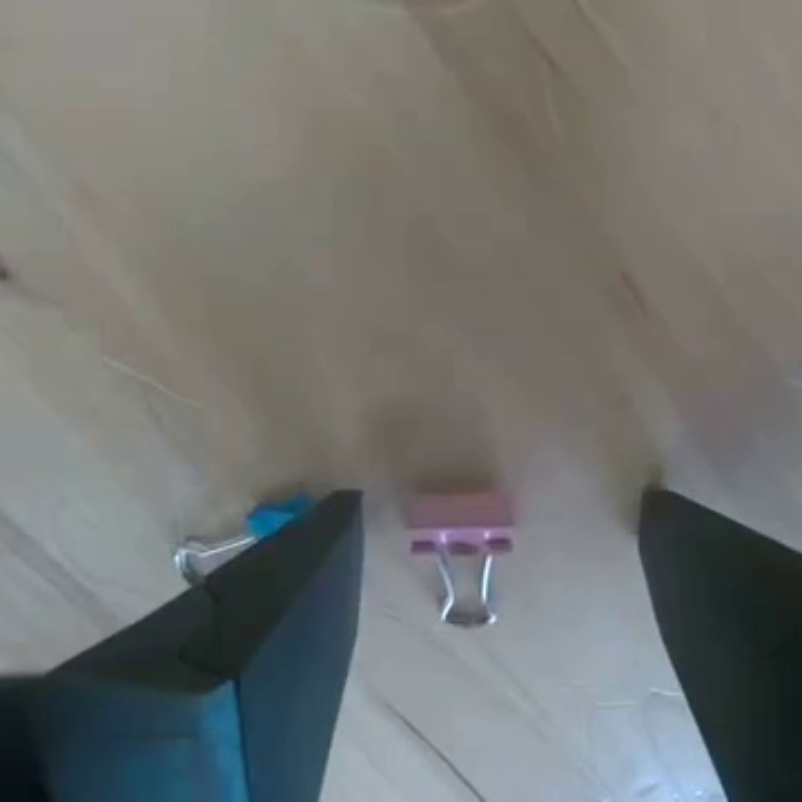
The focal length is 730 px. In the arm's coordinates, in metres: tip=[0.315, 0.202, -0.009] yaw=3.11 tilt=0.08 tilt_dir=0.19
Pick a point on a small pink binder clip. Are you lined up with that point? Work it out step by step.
Small pink binder clip: at (455, 542)
Going straight down, the gripper lands at: (525, 523)
Gap right in the image ≈ -0.010 m
Gap up in the image ≈ 0.001 m
Image right, in the arm's axes = (cos(yaw), sin(yaw)) = (cos(3.11), sin(3.11)) = (-1.000, 0.032)
Image up, in the arm's axes = (-sin(yaw), cos(yaw)) = (-0.032, -1.000)
Move = gap right × image right + gap up × image up = -0.010 × (-1.000, 0.032) + 0.001 × (-0.032, -1.000) = (0.010, -0.001) m
New position = tip + move = (0.315, 0.202) + (0.010, -0.001) = (0.325, 0.201) m
Length of the move = √(0.010² + (-0.001)²) = 0.010 m
Lined up (within 0.02 m)? 0.010 < 0.02, so yes
